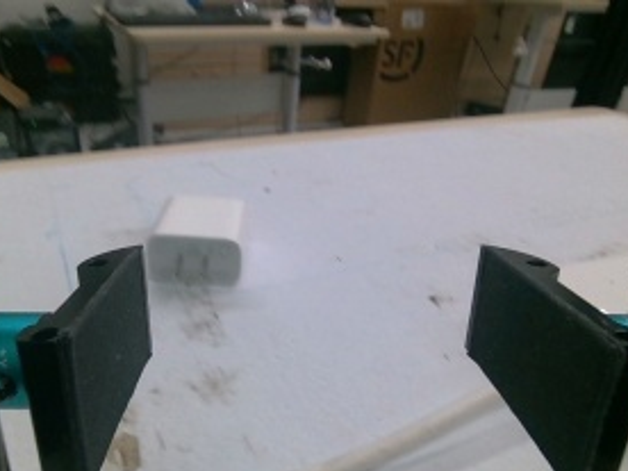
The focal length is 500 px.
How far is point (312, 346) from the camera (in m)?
0.221
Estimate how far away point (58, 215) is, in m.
0.315
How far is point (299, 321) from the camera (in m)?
0.235
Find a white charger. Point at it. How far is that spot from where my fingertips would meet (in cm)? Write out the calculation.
Where the fingertips would meet: at (308, 305), depth ≈ 11.4 cm
White charger: at (194, 246), depth ≈ 24.5 cm
Forward = object depth − fingertip depth = 24.5 − 11.4 = 13.1 cm
Right of the fingertips ≈ -4.5 cm
Down from the fingertips ≈ -2.0 cm
Straight-line distance = √(forward² + right² + down²) = √(13.1² + (-4.5)² + (-2.0)²) = 14.0 cm
